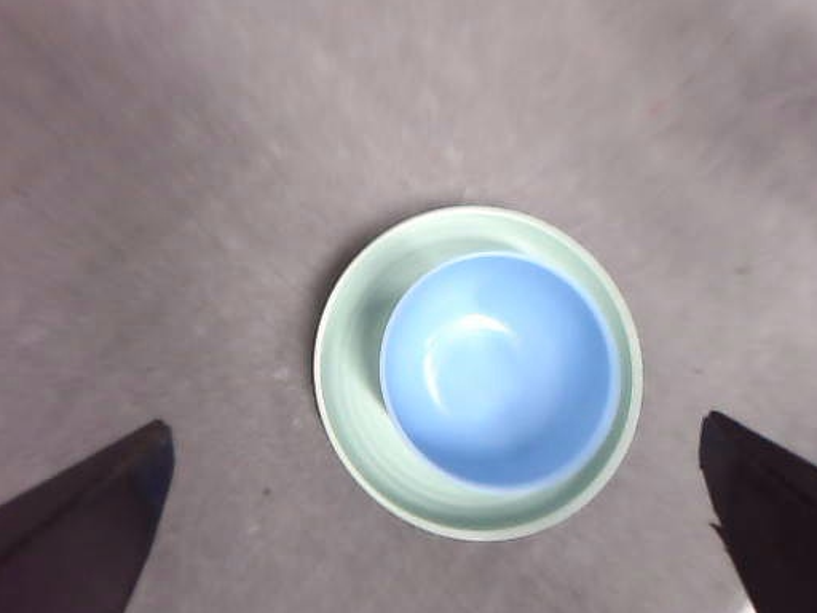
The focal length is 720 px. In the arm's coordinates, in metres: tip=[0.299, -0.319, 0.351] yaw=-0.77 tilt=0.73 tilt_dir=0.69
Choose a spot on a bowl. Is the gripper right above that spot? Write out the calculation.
Bowl: at (500, 366)
Going straight down, the gripper lands at: (390, 511)
Gap right in the picture ≈ 0.069 m
Gap up in the picture ≈ 0.087 m
Picture right, in the arm's axes = (cos(yaw), sin(yaw)) = (cos(-0.77), sin(-0.77)) = (0.718, -0.696)
Picture up, in the arm's axes = (-sin(yaw), cos(yaw)) = (0.696, 0.718)
Move = gap right × picture right + gap up × picture up = 0.069 × (0.718, -0.696) + 0.087 × (0.696, 0.718) = (0.110, 0.014) m
Target = tip + move = (0.299, -0.319) + (0.110, 0.014) = (0.409, -0.305) m
Length of the move = √(0.110² + 0.014²) = 0.111 m
Lined up (within 0.02 m)? 0.111 ≥ 0.02, so no
